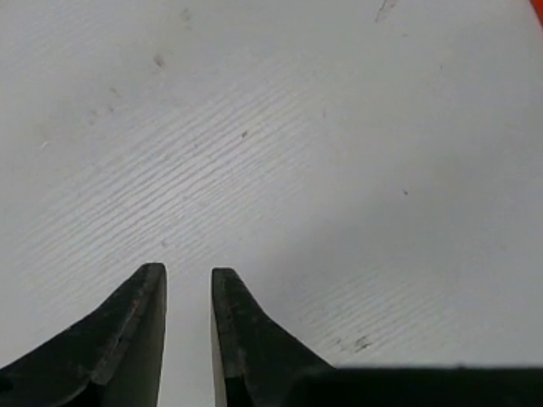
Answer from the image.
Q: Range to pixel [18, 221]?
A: 31.5 cm.
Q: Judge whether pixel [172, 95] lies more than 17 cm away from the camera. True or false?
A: True.
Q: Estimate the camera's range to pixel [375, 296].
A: 32.5 cm.
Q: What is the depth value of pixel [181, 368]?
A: 31.7 cm.
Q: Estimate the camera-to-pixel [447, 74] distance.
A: 33.1 cm.
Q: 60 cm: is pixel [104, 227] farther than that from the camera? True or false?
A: False.
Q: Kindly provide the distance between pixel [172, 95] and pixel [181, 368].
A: 15.0 cm.
